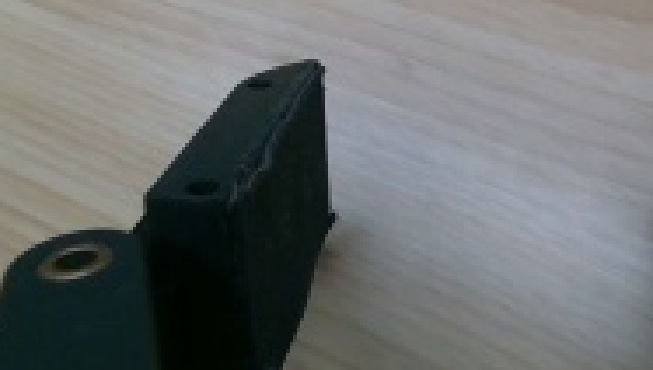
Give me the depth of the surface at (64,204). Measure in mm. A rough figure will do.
122
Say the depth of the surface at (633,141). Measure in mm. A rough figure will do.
111
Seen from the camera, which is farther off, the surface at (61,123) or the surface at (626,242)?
surface at (61,123)
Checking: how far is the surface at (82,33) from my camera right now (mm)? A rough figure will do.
135
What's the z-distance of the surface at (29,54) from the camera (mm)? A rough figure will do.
135
